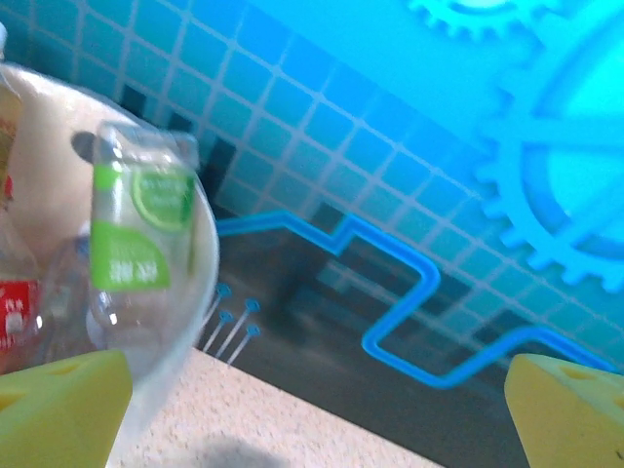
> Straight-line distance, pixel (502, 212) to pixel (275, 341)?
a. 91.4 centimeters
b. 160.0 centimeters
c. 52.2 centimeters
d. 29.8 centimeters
d. 29.8 centimeters
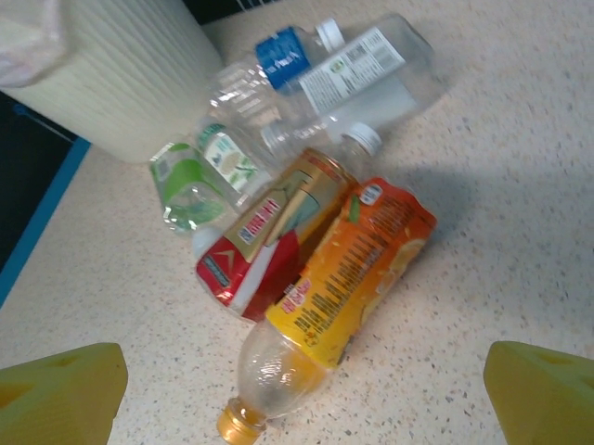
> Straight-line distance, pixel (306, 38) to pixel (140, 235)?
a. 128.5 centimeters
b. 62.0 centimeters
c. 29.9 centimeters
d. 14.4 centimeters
c. 29.9 centimeters
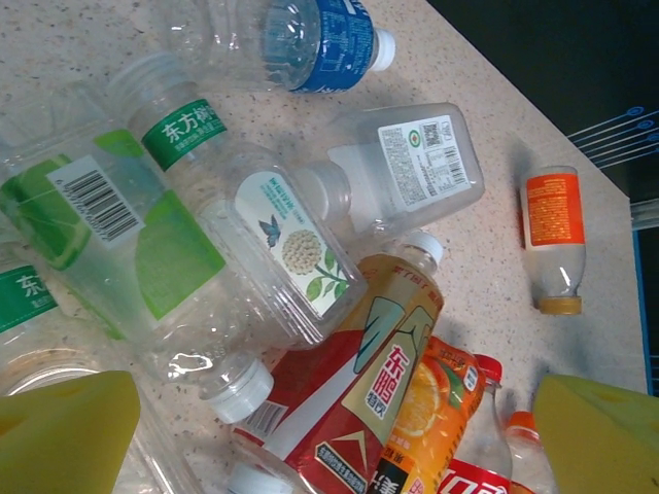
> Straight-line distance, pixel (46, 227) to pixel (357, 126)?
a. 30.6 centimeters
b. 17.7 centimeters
b. 17.7 centimeters
